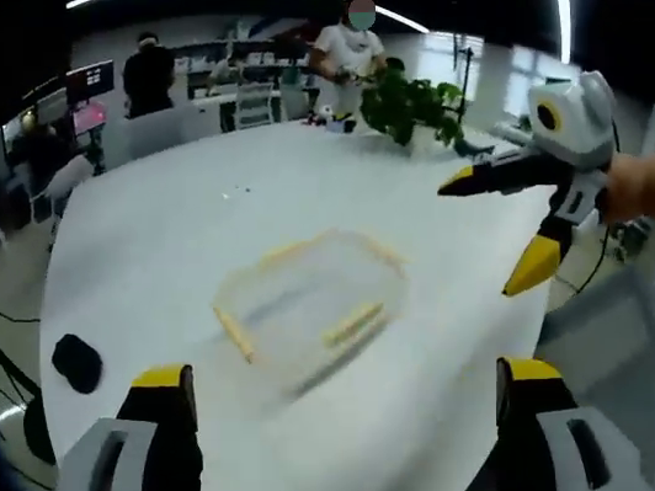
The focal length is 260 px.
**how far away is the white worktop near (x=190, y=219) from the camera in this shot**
The white worktop near (x=190, y=219) is at a depth of 44.1 cm.

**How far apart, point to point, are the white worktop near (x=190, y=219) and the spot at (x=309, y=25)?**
The distance separating the white worktop near (x=190, y=219) and the spot at (x=309, y=25) is roughly 599.7 cm.

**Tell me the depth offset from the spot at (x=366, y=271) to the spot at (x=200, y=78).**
Measured from the camera, the spot at (x=200, y=78) sits behind the spot at (x=366, y=271) by 336.2 cm.

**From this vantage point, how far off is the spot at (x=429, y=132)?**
From the viewpoint of this photo, the spot at (x=429, y=132) is 71.7 cm away.

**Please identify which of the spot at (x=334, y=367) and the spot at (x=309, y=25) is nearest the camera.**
From the camera's viewpoint, the closer of the spot at (x=334, y=367) and the spot at (x=309, y=25) is the spot at (x=334, y=367).

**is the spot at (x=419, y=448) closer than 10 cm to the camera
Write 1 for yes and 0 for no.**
0

